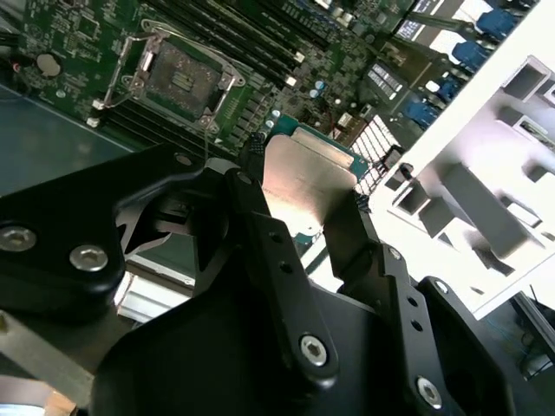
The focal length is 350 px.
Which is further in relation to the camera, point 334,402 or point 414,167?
point 414,167

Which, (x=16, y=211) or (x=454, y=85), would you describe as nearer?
(x=16, y=211)

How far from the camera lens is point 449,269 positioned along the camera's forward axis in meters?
0.481

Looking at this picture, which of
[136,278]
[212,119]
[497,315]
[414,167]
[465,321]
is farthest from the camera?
[497,315]

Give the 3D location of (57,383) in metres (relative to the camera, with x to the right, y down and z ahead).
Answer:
(-0.039, 0.032, 0.061)

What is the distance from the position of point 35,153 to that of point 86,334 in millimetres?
285

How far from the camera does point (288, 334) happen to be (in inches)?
2.42

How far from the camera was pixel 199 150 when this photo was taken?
0.363m

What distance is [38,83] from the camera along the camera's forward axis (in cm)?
33.0

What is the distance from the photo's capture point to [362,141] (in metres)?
0.305

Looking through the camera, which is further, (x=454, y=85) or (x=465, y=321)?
(x=454, y=85)

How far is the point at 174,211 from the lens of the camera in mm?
102

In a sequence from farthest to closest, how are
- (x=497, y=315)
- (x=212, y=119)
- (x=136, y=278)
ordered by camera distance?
(x=497, y=315)
(x=136, y=278)
(x=212, y=119)

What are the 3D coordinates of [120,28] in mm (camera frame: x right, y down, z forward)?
(-139, -159, 304)

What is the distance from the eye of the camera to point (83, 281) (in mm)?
59

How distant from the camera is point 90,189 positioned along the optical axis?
0.077 meters

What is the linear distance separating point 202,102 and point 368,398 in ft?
1.039

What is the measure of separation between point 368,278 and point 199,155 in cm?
28.7

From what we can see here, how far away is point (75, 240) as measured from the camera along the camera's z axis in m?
0.065

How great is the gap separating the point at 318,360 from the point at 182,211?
2.40 inches

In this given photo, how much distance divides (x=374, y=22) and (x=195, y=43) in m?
0.159

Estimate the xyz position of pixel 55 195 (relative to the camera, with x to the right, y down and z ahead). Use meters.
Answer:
(-0.046, -0.002, 0.072)

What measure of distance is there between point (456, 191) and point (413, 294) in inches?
12.66
